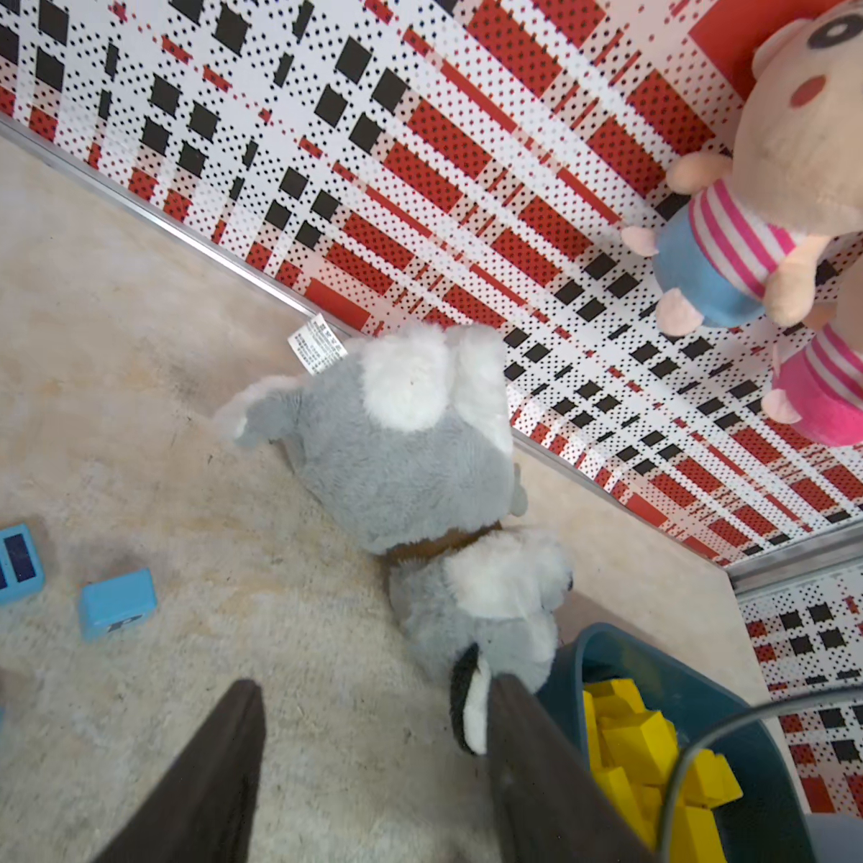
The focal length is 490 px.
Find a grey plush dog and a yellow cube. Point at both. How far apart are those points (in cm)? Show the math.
Grey plush dog: at (391, 429), depth ≈ 28.1 cm
Yellow cube: at (641, 741), depth ≈ 30.4 cm
Difference across the image ≈ 24.1 cm
Depth difference = 30.4 - 28.1 = 2.3 cm
Straight-line distance = sqrt(difference across the image^2 + depth difference^2) = sqrt(24.1^2 + 2.3^2) = 24.2 cm
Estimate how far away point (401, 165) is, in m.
0.39
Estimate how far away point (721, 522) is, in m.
0.65
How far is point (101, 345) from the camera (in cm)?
31.5
